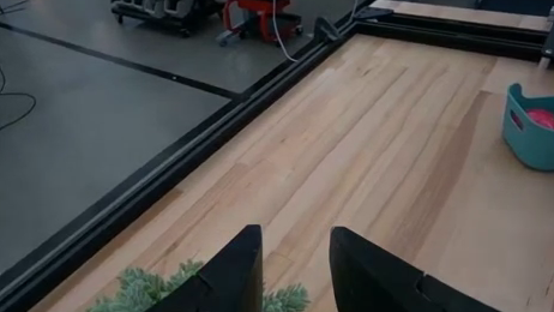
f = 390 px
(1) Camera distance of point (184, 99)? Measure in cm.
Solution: about 236.7cm
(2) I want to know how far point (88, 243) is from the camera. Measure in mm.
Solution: about 383mm
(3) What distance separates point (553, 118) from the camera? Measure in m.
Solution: about 0.430m
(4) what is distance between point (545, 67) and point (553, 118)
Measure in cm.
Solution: about 22.1cm
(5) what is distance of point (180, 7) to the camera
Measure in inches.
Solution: about 119.6in
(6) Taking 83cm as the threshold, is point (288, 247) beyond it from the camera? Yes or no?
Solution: no
